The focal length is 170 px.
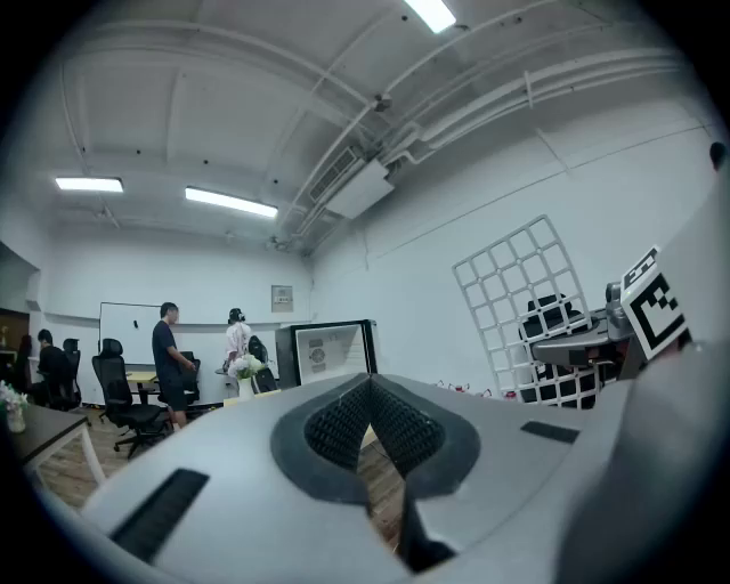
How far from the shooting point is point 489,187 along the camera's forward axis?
56.43 inches

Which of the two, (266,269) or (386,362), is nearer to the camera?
(386,362)

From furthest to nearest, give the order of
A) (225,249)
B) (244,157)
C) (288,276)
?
(288,276)
(225,249)
(244,157)

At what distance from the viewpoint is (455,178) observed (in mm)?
1699

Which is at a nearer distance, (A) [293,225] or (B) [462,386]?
(B) [462,386]

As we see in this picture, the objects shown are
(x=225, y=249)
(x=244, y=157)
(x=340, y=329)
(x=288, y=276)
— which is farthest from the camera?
(x=288, y=276)

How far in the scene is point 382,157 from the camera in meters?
1.664

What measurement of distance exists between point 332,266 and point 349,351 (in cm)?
249.5

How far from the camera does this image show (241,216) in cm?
249.8

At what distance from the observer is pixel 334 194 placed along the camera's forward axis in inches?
82.86

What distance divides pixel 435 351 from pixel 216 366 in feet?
11.215

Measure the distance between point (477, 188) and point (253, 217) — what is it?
3.408 meters

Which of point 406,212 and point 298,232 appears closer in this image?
point 406,212

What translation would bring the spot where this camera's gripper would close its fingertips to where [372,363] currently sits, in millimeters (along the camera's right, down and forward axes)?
(24, 357, 804)

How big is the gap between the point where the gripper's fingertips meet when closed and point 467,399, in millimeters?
58

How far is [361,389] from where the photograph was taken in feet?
0.309

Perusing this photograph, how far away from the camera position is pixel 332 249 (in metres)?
3.332

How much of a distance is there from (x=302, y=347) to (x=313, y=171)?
6.290 feet

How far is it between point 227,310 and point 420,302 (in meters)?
3.177

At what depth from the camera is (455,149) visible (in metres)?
1.675

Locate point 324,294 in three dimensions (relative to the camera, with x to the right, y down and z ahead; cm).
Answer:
(-85.2, 10.2, 341.4)

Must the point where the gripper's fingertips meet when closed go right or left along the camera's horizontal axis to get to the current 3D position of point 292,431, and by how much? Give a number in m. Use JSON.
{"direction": "left", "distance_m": 0.035}

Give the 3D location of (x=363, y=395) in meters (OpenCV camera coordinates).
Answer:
(-0.002, 0.064, 0.095)

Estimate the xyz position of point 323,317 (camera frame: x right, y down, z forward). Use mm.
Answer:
(-871, 562, 3375)

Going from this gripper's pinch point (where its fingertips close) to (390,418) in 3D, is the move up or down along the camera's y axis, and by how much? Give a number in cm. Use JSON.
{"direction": "down", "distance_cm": 1.8}

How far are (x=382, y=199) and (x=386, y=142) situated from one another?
0.918 meters

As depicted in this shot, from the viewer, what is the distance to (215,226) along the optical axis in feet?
7.573
